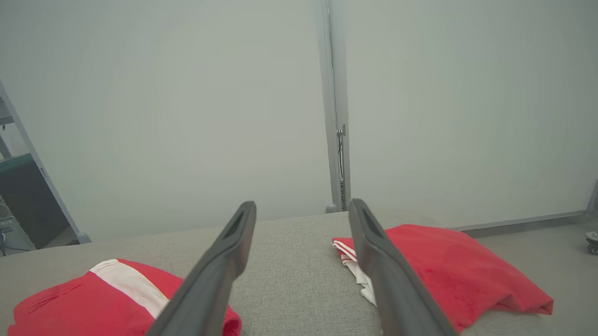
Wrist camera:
[request] how far pixel 116,223 from the garment at 93,298
Give it in inches. No need to be exact.
[reply] The distance is about 23 in.
[request] quick check: pixel 167,218 or pixel 444,22 closer to cam?
[reply] The closer one is pixel 444,22.
[request] What's the spatial distance between pixel 444,22 and pixel 341,300 (inches)? No need to be exact.
[reply] It comes to 28 in.
[request] Calculate the distance from pixel 550,74 to pixel 167,218. Give it in inches. No need to be exact.
[reply] That's roughly 49 in.
[request] What distance is there between pixel 130,193 and pixel 331,71 (inches)? No need to be exact.
[reply] approx 29 in
[request] Has pixel 341,300 got more than 23 in of space between it and the camera? (yes/no)
[reply] No
[request] Pick the nearer of pixel 331,71 and the garment at 93,298.
[reply] The garment at 93,298 is the nearer one.
